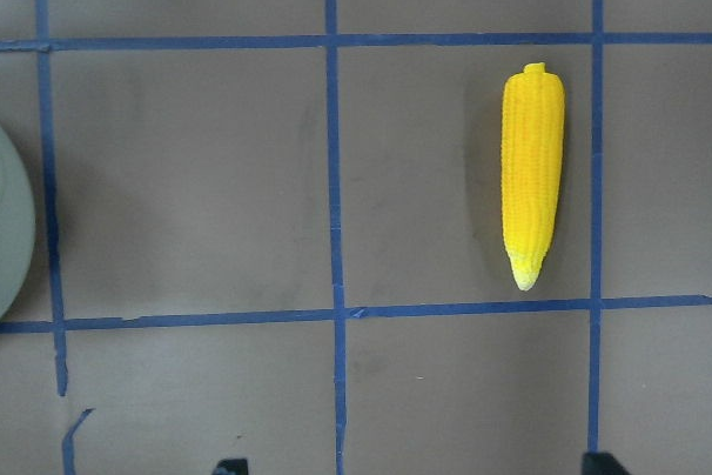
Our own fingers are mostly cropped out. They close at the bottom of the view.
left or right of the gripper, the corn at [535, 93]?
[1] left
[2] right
2

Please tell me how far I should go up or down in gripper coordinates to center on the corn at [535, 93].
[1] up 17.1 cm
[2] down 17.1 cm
1

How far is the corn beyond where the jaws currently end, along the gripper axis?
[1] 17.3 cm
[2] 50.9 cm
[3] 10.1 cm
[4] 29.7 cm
4

